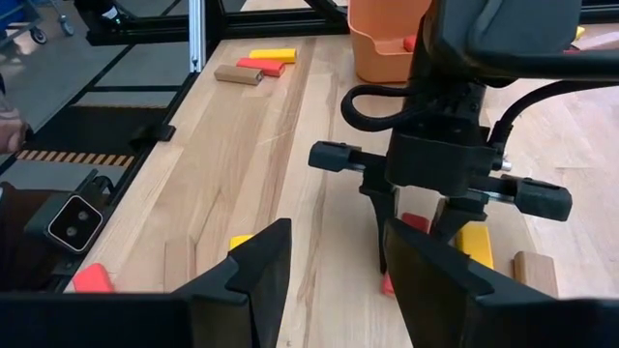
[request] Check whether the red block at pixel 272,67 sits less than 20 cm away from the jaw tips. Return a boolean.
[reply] False
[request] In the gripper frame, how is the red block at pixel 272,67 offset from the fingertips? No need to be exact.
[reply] Left by 0.07 m, then up by 0.04 m, then forward by 0.41 m
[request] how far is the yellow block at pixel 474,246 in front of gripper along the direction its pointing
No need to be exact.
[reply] 0.13 m
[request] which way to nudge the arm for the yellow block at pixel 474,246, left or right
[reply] Right
